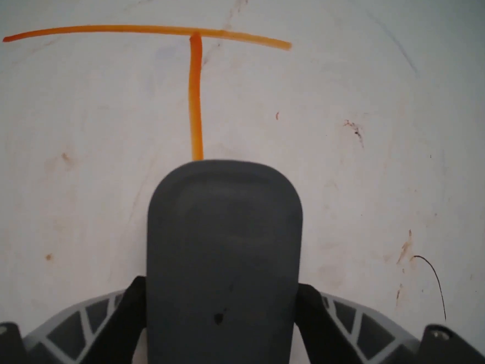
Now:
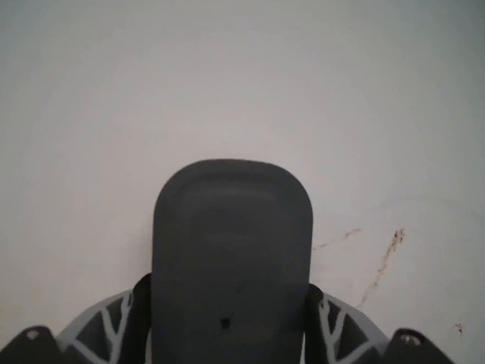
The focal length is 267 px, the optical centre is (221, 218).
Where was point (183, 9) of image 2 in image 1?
out of view
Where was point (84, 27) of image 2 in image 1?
out of view
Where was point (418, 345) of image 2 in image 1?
on the gripper
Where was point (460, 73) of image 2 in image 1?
out of view
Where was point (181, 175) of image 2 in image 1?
moved
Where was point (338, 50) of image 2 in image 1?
out of view
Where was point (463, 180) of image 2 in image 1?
out of view
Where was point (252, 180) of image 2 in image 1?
moved
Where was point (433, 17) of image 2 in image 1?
out of view
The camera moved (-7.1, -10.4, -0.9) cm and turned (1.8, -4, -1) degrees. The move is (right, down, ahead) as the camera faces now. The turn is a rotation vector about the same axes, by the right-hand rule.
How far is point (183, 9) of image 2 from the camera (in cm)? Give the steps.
Match in image 1: out of view, so can't triangulate
Estimated depth ≈ 9.7 cm
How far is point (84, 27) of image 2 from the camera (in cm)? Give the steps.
Match in image 1: out of view, so can't triangulate
Estimated depth ≈ 9.4 cm
